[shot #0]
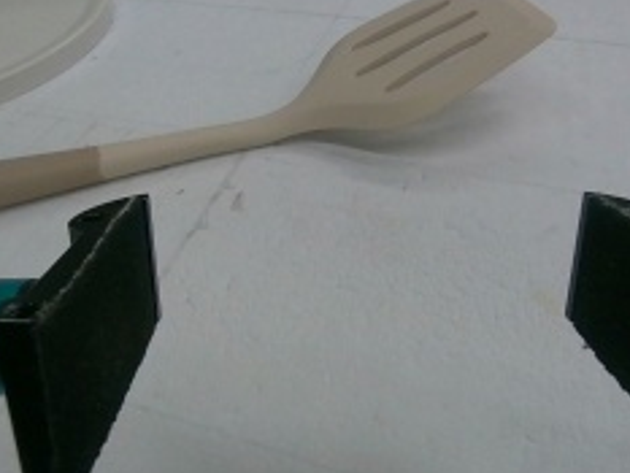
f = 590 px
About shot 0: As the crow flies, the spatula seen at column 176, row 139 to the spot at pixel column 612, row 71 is 21 cm.
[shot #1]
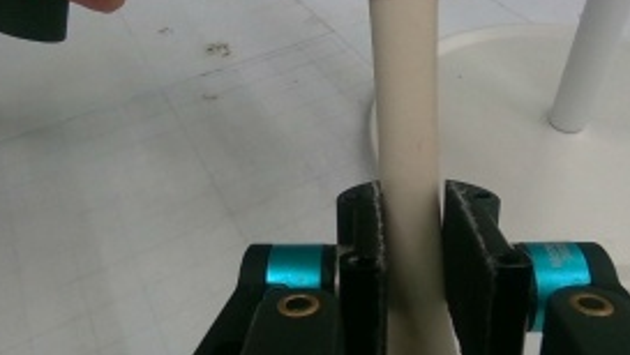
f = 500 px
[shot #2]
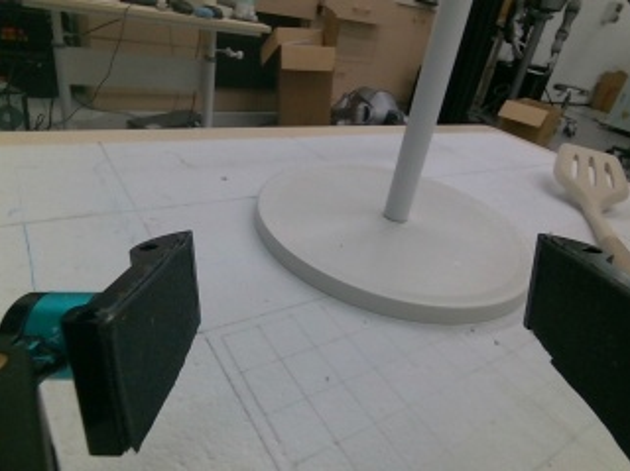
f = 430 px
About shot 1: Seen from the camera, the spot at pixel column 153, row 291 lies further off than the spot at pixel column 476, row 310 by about 15 cm.
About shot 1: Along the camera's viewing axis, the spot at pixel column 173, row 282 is 22 cm out.
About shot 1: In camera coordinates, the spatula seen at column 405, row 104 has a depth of 9 cm.
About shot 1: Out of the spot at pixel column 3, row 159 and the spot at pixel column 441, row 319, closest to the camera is the spot at pixel column 441, row 319.
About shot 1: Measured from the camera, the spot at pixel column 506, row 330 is 7 cm away.
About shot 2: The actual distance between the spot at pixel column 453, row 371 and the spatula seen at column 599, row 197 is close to 34 cm.
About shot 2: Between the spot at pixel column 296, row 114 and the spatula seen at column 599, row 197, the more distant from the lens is the spot at pixel column 296, row 114.
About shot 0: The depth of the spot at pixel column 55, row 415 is 7 cm.
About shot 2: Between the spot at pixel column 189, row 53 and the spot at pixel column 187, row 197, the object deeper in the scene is the spot at pixel column 189, row 53.
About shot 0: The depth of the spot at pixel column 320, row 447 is 16 cm.
